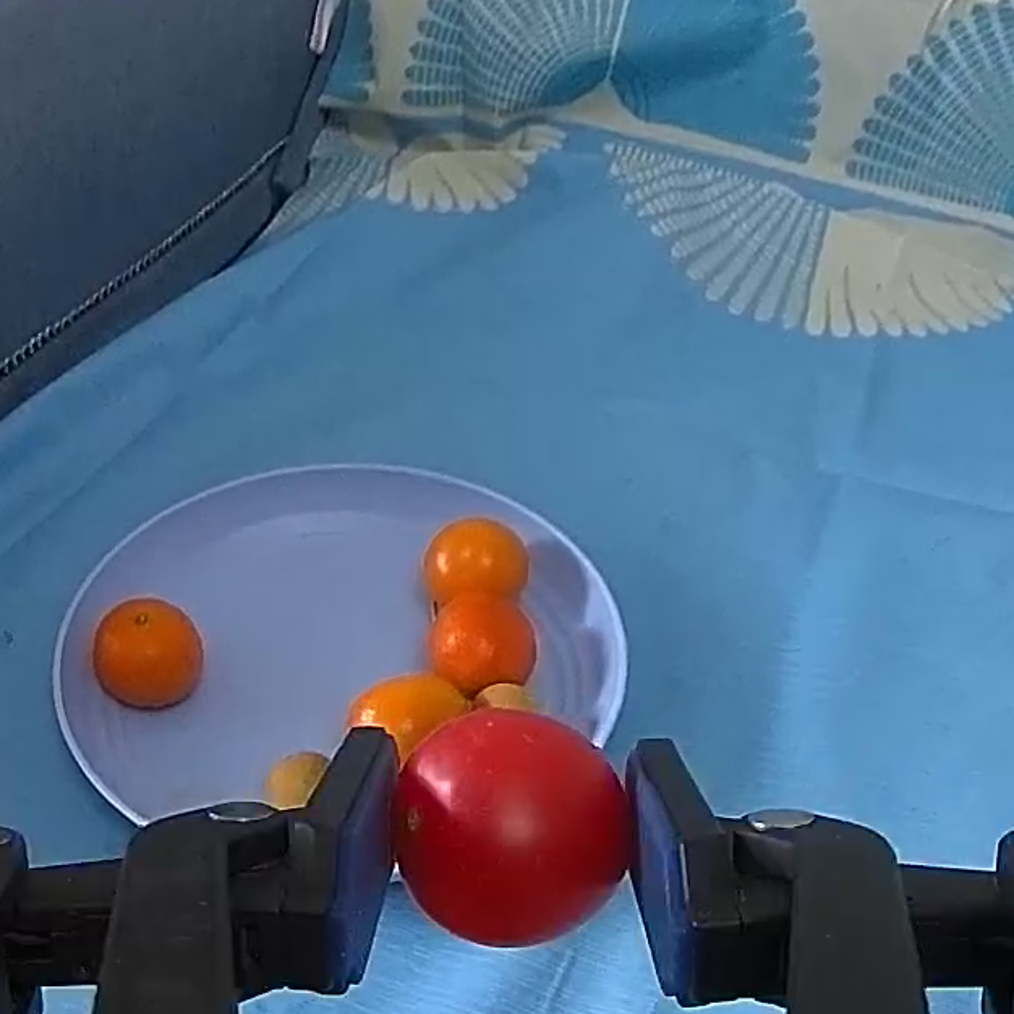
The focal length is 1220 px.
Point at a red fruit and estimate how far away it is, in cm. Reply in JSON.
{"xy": [514, 828], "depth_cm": 12.6}
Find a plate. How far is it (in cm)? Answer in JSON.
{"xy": [298, 566], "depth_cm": 45.7}
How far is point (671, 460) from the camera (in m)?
0.525
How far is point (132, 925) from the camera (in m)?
0.079
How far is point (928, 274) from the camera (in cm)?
64.3
